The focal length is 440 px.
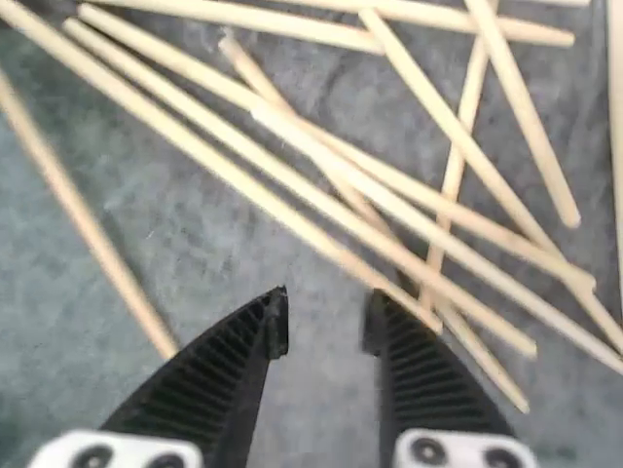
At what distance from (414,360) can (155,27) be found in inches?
4.97

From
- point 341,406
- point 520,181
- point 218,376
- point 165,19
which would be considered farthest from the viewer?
point 341,406

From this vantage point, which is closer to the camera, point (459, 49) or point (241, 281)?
point (459, 49)

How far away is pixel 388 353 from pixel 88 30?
13.2 centimetres

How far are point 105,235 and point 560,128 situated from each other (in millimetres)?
168

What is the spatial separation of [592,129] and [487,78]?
0.04 meters

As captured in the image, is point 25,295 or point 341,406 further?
point 341,406

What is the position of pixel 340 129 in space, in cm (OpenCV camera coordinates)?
(0.7, -3.7, 15.3)

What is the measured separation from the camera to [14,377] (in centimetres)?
18.3

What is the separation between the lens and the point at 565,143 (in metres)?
0.16

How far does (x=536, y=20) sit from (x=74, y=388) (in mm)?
224

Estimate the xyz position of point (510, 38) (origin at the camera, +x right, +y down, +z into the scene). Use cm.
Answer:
(6.2, -6.4, 14.4)

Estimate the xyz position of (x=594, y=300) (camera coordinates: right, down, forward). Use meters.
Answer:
(0.110, 0.027, 0.178)

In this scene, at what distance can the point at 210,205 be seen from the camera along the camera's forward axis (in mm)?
160

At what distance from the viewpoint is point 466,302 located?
169 mm

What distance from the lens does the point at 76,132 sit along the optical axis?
0.491ft

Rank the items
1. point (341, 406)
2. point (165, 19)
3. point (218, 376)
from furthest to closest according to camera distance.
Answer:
1. point (341, 406)
2. point (165, 19)
3. point (218, 376)

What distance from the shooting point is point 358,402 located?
19.3cm

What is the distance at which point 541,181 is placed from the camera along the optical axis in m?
0.16

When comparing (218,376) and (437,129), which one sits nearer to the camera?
(218,376)

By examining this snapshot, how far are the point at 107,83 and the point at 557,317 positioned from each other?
0.18 m

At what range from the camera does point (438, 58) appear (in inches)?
5.75

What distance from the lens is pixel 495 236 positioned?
6.27 inches
